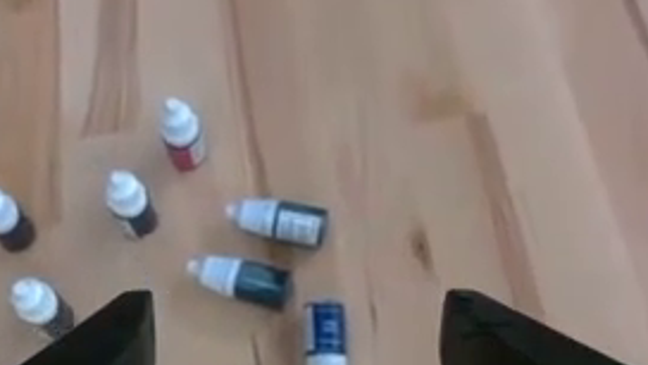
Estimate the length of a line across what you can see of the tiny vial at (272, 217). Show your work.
Physical size ≈ 4.8 cm
Edges: (227, 207), (324, 230)
Apparent size = sqrt((324 - 227)^2 + (230 - 207)^2) = 100 px
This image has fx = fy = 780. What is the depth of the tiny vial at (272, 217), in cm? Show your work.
Depth = focal length * physical size / apparent size = 780 * 4.8 / 100 = 37.4 cm
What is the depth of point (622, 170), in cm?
37.4
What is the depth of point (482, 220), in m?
0.369
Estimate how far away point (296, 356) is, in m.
0.350
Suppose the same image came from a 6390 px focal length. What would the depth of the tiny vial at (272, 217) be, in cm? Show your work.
Depth = focal length * physical size / apparent size = 6390 * 4.8 / 100 = 306.7 cm
